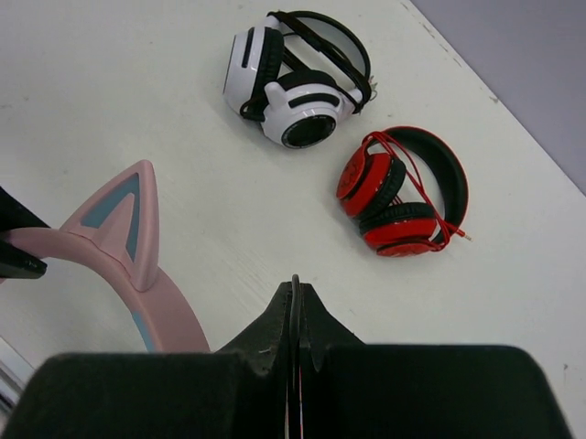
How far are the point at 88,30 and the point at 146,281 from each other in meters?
0.418

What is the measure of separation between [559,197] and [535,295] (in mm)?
171

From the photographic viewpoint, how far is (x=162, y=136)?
418mm

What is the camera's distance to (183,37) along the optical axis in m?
0.447

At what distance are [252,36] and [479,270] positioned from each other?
1.367ft

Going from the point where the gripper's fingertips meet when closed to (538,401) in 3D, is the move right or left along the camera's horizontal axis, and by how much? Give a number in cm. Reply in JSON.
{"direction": "right", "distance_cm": 2.3}

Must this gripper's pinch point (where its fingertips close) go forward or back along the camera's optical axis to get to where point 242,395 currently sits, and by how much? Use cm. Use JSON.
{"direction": "back", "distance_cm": 11.1}

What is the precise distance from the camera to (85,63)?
0.410 meters

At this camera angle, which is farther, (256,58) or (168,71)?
(168,71)

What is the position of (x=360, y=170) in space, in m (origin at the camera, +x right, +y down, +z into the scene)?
(0.069, -0.057, 0.398)

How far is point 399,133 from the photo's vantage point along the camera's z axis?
1.516ft

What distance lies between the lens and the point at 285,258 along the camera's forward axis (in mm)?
429

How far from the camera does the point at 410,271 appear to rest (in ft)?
1.539

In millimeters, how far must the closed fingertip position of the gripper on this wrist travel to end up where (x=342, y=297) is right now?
303

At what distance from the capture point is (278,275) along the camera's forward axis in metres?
0.423

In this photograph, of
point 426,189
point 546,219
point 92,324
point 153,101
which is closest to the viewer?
point 92,324

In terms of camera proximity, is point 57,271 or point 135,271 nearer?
point 135,271

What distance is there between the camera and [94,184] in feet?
1.275

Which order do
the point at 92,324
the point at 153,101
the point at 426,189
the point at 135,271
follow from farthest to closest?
1. the point at 426,189
2. the point at 153,101
3. the point at 92,324
4. the point at 135,271

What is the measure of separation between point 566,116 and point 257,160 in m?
0.454

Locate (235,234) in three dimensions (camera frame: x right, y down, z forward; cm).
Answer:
(-7.2, 1.4, 41.9)

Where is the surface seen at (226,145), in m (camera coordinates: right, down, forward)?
(-0.086, -0.092, 0.436)

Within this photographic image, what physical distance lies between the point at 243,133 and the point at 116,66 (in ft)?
0.540

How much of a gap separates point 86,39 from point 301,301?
0.459 metres

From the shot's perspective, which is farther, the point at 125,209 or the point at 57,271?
the point at 57,271

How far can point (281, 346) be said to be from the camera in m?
0.078

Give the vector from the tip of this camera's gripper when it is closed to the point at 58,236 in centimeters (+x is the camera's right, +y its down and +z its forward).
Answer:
(-10.0, -1.7, 0.3)
